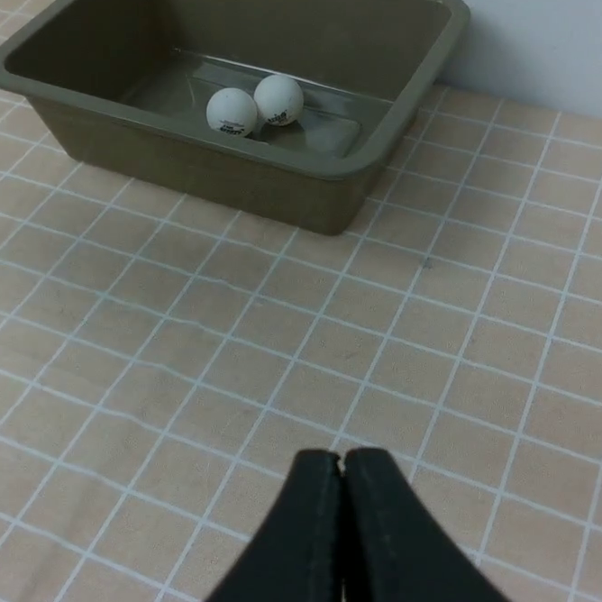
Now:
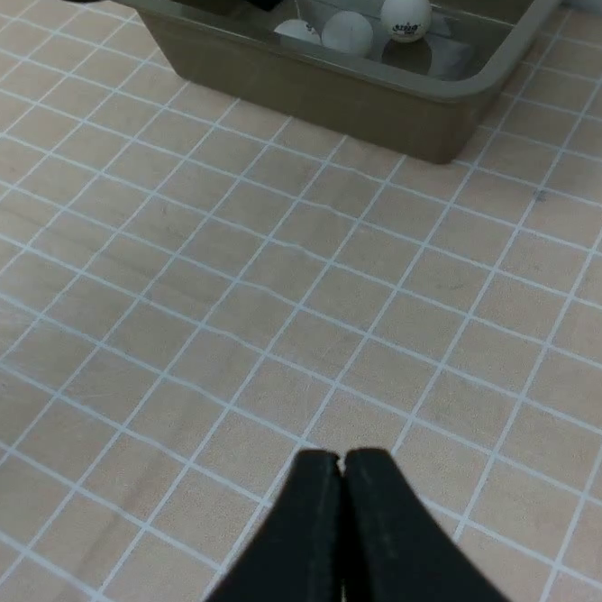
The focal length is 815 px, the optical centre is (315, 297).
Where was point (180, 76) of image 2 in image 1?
[73, 157]
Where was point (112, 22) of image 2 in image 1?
[2, 106]
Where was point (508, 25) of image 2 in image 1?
[388, 103]
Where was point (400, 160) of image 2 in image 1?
[293, 233]
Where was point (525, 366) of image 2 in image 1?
[419, 429]
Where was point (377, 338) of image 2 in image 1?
[275, 410]
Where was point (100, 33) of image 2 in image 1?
out of view
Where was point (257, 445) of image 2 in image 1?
[157, 528]
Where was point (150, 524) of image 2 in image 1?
out of view
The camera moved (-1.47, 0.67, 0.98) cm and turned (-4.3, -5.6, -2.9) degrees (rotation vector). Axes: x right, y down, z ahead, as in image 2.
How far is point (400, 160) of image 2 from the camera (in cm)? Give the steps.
In image 1: (293, 233)
Lens distortion: small
With the camera's turn undone = (293, 233) rotated by (4.3, 5.6, 2.9) degrees = (378, 172)
Parallax in x = 378 - 400 = -22 px
Pixels from centre = 378 - 315 = 63 px
Depth = (focal length * move right - pixels from centre * move ahead) / parallax = (815 * (-1.47) - 63 * 0.98) / (-22) = (-1198.05 - 61.74) / (-22) = -1259.79 / (-22) = 57.3 cm
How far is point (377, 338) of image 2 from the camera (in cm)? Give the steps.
In image 1: (275, 410)
Lens distortion: small
With the camera's turn undone = (275, 410) rotated by (4.3, 5.6, 2.9) degrees = (351, 348)
Parallax in x = 351 - 377 = -26 px
Pixels from centre = 351 - 315 = 36 px
Depth = (focal length * move right - pixels from centre * move ahead) / parallax = (815 * (-1.47) - 36 * 0.98) / (-26) = (-1198.05 - 35.28) / (-26) = -1233.33 / (-26) = 47.4 cm
